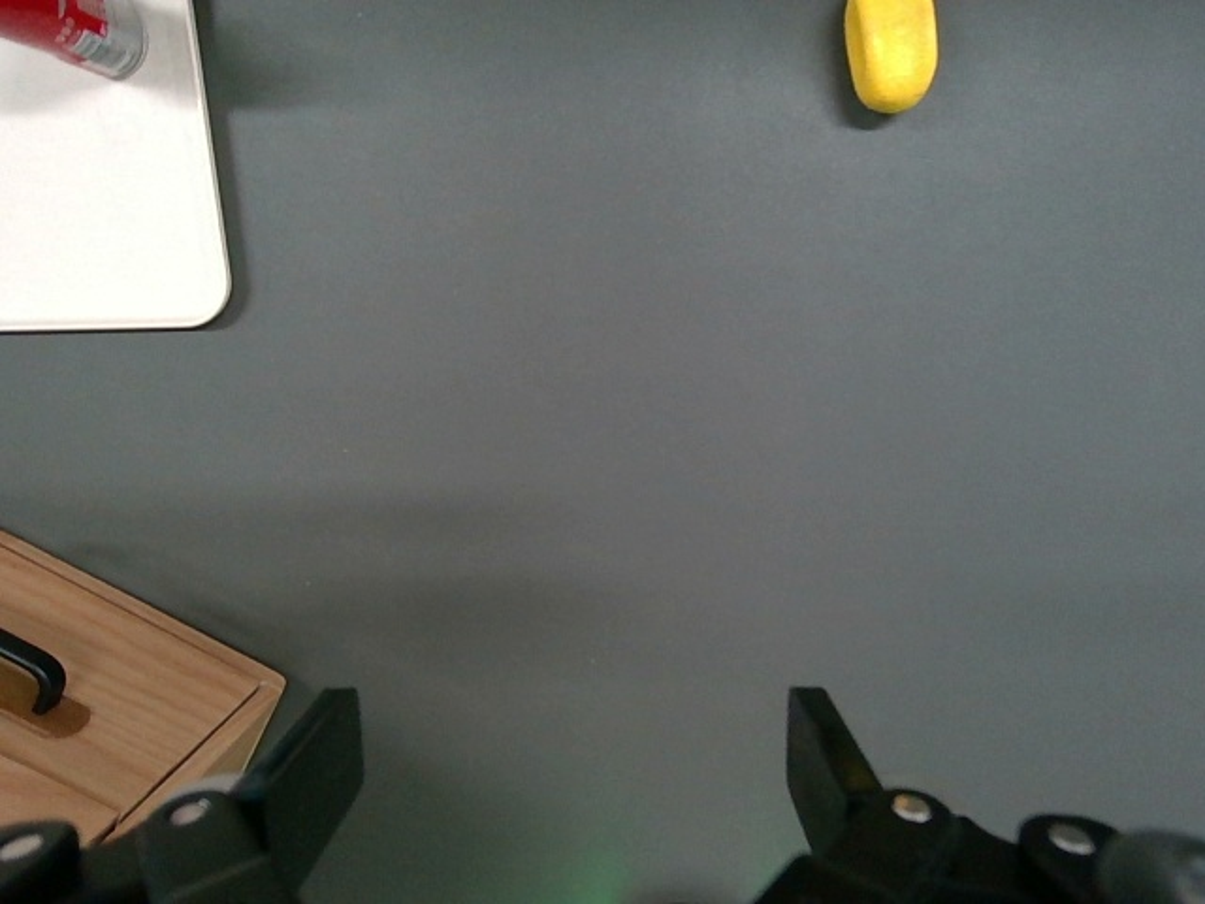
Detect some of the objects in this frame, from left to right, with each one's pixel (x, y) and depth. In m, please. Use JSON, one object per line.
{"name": "white tray", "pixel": [110, 209], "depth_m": 0.494}
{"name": "wooden drawer box", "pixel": [151, 707], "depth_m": 0.477}
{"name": "yellow object", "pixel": [891, 46], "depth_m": 0.414}

